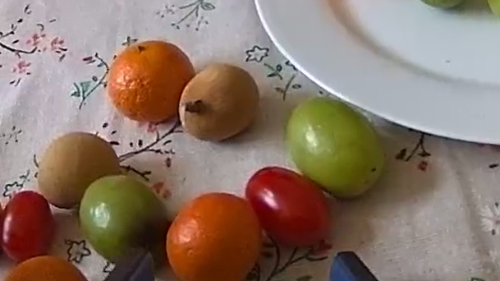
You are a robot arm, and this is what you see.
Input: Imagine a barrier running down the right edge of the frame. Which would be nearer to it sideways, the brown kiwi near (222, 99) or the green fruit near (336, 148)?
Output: The green fruit
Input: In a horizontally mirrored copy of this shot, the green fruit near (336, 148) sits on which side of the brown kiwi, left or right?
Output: Left
